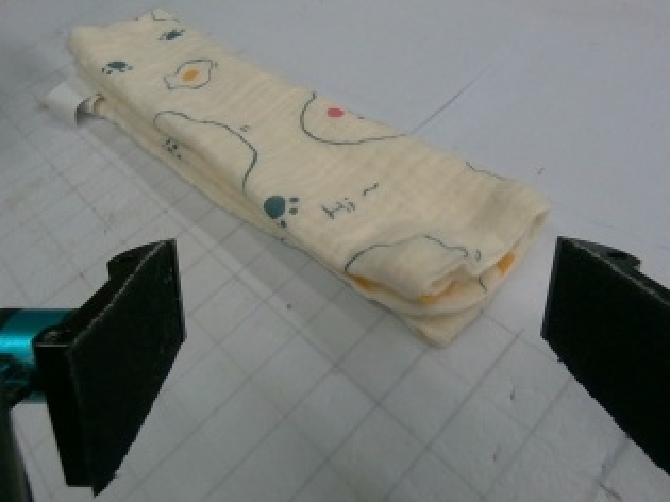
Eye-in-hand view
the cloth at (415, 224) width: 7 cm
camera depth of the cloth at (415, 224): 16 cm
